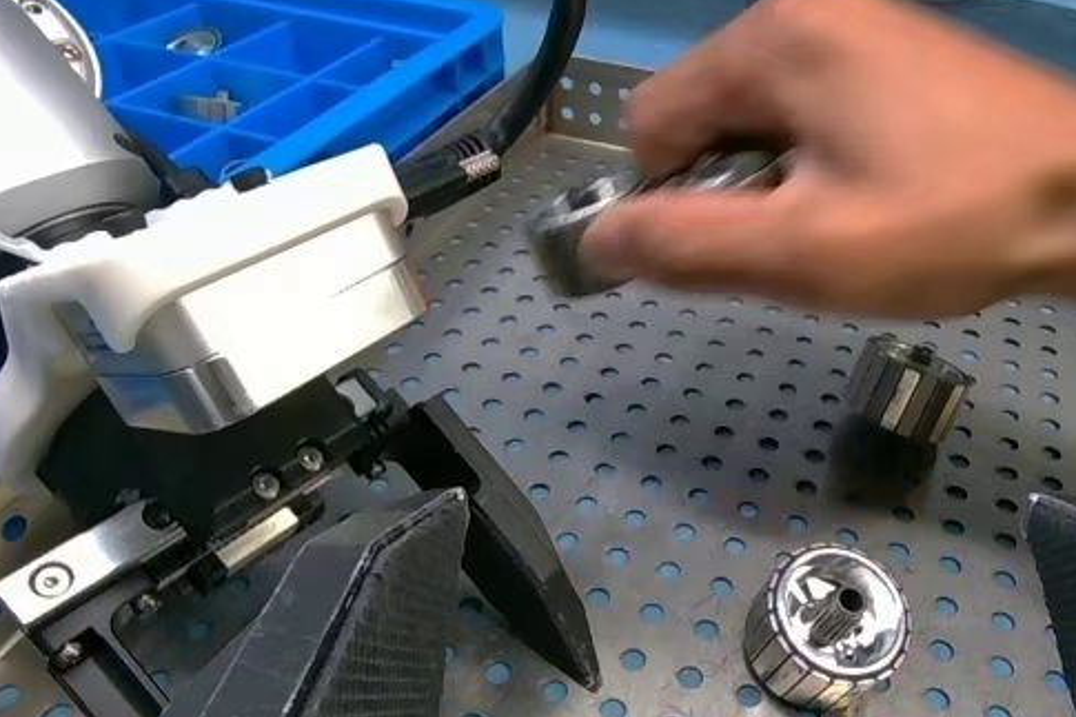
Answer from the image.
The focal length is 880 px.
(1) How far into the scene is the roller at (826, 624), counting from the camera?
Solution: 20.3 cm
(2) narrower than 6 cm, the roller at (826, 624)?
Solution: yes
